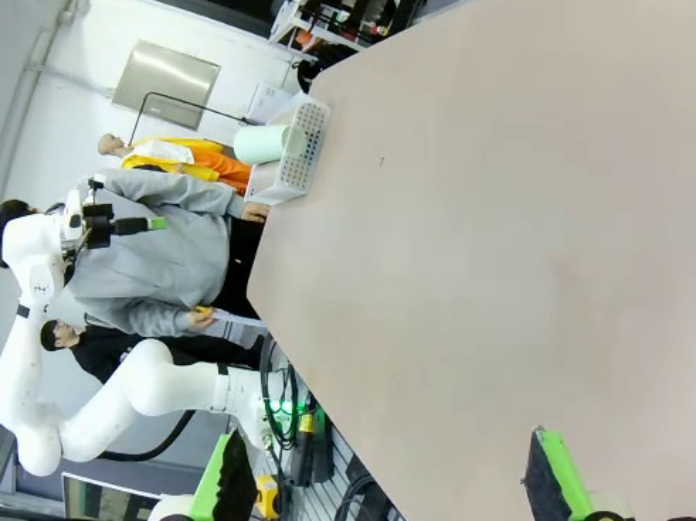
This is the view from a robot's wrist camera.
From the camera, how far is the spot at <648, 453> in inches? 10.3 inches
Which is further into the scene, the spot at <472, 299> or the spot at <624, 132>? the spot at <472, 299>
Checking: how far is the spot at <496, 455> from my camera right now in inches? 15.0 inches
